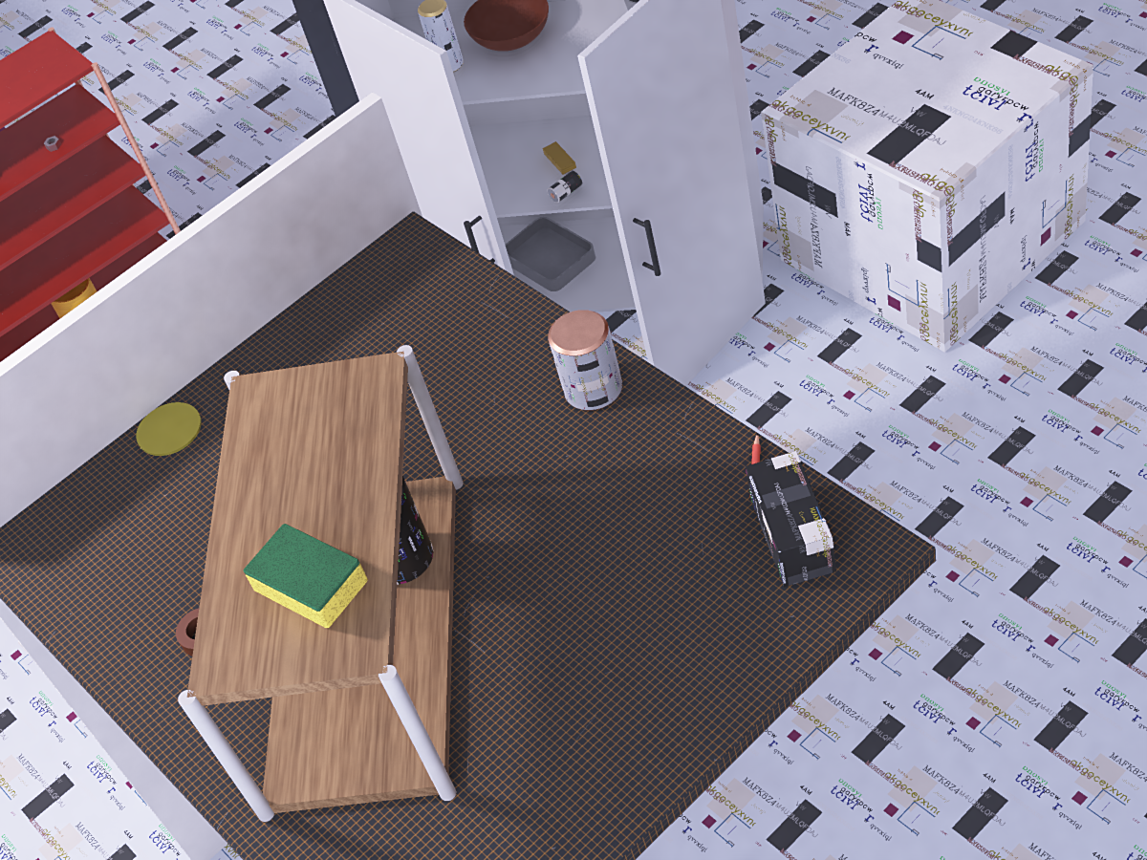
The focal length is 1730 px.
In the real scene, the surface at (624, 335) and the coaster at pixel (168, 429) are separated by 1.3 m, point to point.
Between the can at pixel (585, 359) and the sponge at pixel (306, 575), the more distant from the lens is the can.
In this image, the depth of the surface at (316, 500) is roughly 1.8 m.
The vector from the box at pixel (790, 519) to the can at pixel (585, 359) has a length of 0.3 m.
Relative to the camera, the box at pixel (790, 519) sits at a depth of 1.9 m.
Of the two, the coaster at pixel (168, 429) and the surface at (624, 335), the one nearest the camera is the coaster at pixel (168, 429).
